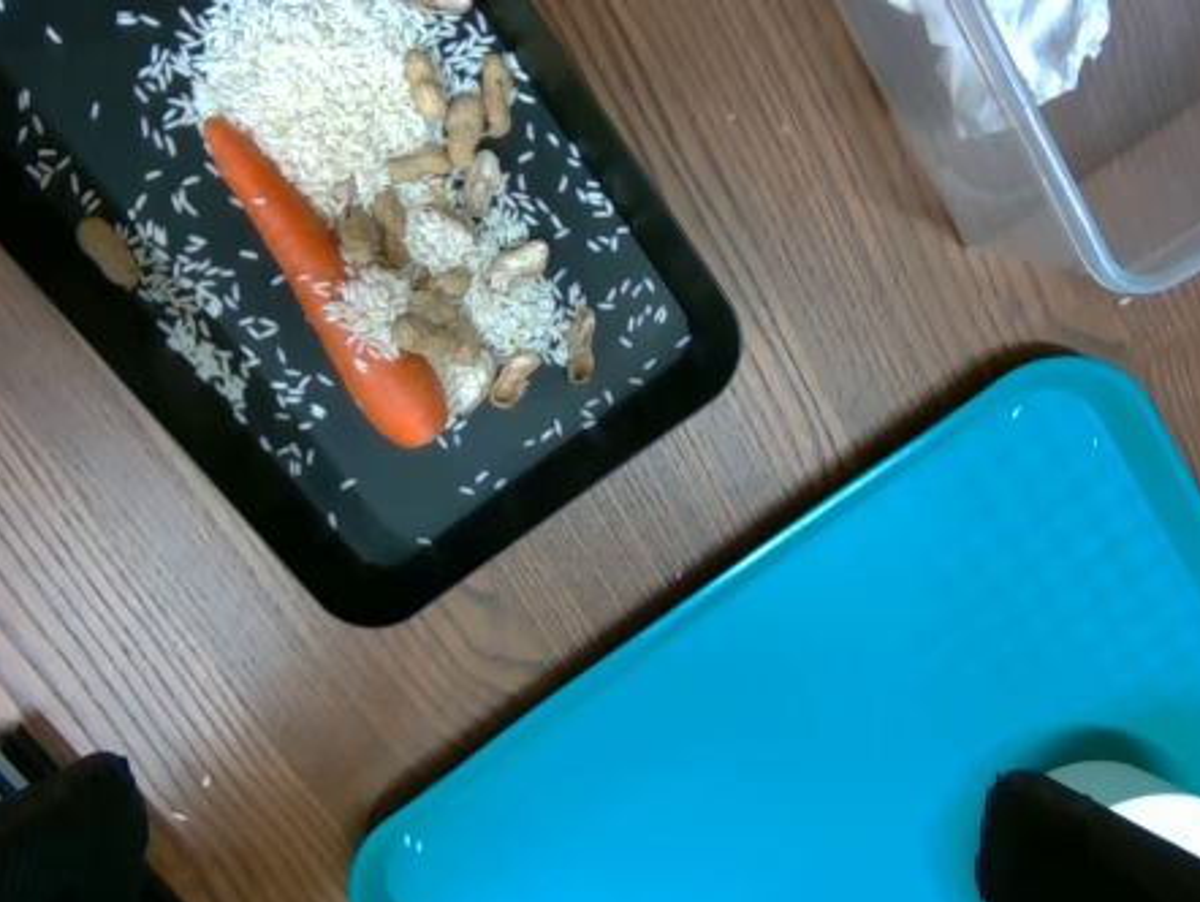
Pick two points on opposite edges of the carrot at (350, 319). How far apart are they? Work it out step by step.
Actual size: about 13.5 cm
Opposite edges: (216, 118), (430, 439)
Apparent size = sqrt((430 - 216)^2 + (439 - 118)^2) = 386 px
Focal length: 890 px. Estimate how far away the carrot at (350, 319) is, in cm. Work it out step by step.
Distance = focal length * actual size / apparent size = 890 * 13.5 / 386 = 31.1 cm
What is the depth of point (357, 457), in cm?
35.5
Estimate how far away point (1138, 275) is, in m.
0.259
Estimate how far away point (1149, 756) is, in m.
0.426
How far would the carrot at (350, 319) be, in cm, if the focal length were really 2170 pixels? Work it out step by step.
Distance = focal length * actual size / apparent size = 2170 * 13.5 / 386 = 75.9 cm
